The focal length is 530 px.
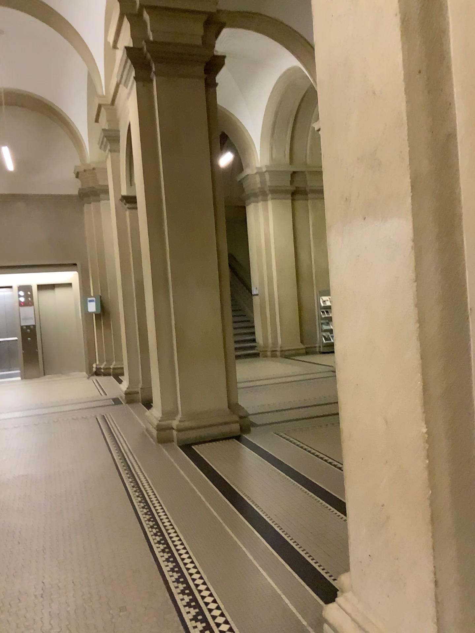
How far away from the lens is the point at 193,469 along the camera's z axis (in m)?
4.61

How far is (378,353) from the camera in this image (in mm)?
1817

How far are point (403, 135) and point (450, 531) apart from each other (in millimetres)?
1225

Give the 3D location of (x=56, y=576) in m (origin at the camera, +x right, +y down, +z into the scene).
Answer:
(-1.00, 1.48, 2.92)

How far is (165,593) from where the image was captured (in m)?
2.69

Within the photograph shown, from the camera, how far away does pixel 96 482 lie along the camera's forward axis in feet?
14.5

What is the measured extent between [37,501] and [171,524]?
122cm

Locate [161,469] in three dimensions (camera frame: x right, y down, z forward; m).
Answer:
(-0.67, 1.42, 4.64)

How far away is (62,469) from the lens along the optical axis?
188 inches

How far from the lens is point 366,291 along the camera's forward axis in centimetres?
186

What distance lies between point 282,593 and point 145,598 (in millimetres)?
688

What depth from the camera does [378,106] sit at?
1.70m

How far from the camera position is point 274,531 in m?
3.30

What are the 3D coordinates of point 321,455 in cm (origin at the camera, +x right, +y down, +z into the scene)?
(76, 130, 472)

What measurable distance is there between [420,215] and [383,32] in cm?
59

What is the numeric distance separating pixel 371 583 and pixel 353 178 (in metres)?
1.49

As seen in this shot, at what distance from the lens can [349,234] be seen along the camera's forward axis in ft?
6.34

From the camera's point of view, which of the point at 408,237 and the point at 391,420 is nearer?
the point at 408,237

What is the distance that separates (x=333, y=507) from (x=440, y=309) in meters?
2.44
